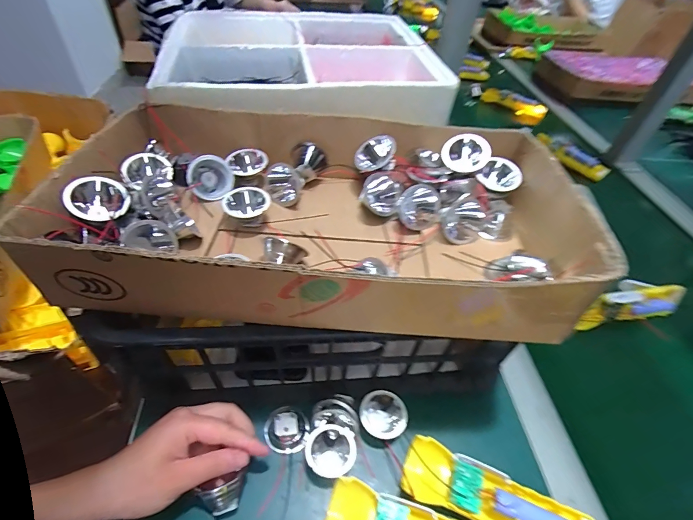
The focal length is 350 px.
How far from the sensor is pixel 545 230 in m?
0.327

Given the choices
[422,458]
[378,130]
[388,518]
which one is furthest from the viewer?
[378,130]

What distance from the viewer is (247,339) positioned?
0.282m

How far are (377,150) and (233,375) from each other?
0.936 ft

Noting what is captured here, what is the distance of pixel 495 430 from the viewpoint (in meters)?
0.379

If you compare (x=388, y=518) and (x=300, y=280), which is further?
(x=388, y=518)

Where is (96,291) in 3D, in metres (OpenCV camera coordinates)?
(-0.183, 0.023, 0.255)

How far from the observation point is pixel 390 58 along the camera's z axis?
549 mm

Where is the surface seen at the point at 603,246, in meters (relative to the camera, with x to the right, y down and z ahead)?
(0.181, -0.009, 0.252)

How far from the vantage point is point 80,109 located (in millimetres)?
692

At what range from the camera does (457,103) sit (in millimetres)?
1004

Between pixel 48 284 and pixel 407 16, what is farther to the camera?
pixel 407 16

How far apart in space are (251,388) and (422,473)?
188mm

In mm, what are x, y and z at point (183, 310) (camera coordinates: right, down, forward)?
(-124, 38, 267)

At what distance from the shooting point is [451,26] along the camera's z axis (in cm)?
54.0

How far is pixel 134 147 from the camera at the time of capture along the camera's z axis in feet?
1.182

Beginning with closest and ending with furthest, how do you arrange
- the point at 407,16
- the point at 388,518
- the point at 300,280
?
1. the point at 300,280
2. the point at 388,518
3. the point at 407,16

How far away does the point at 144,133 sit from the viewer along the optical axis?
0.369 metres

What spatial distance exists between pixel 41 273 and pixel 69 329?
0.904 feet

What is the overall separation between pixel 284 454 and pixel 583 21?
1.862 metres

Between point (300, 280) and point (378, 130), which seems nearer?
point (300, 280)

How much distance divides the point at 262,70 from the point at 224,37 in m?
0.182

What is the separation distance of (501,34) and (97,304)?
5.238 ft
